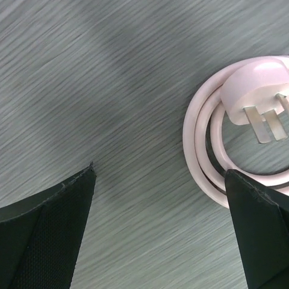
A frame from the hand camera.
- The plug at (253, 87) is how far from the camera? (Unit: mm) A rough figure will do.
= 110
- I'm aiming for the plug at (253, 87): left or right from here?
= right
